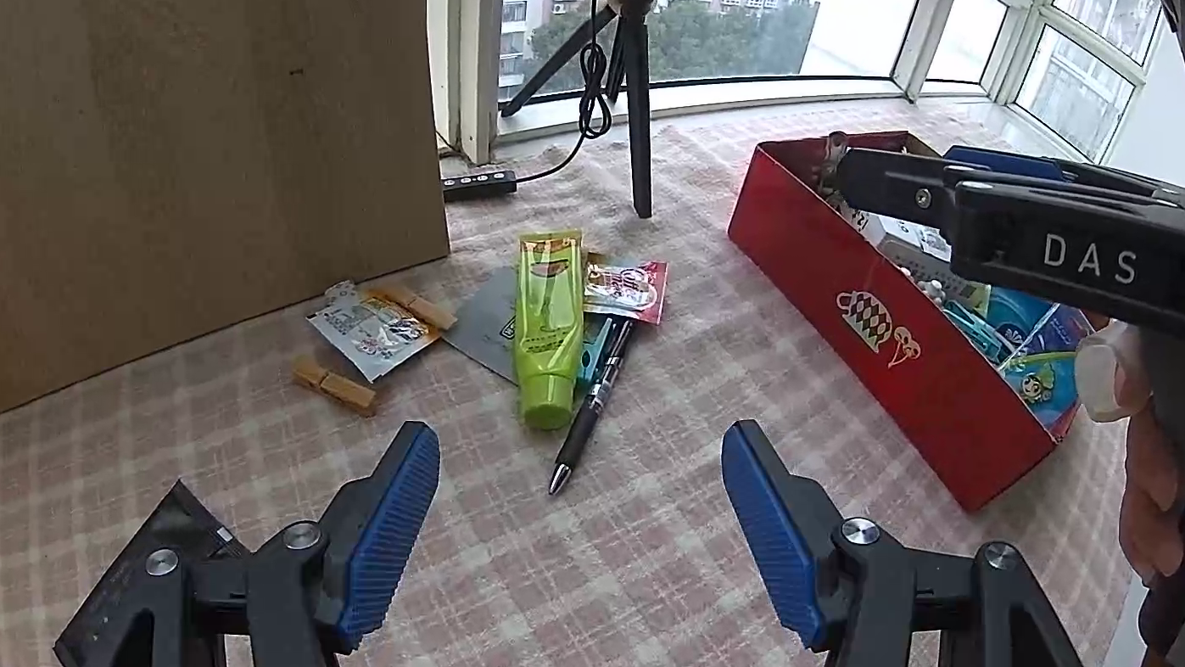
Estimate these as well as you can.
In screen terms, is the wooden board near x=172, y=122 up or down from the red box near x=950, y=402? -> up
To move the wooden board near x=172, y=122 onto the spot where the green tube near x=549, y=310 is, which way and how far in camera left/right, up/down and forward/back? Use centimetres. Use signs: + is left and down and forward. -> (-21.4, 10.8, 9.8)
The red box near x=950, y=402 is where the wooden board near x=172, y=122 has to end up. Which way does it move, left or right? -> right
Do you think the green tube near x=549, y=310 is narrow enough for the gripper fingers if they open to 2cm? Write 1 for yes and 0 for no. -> 0
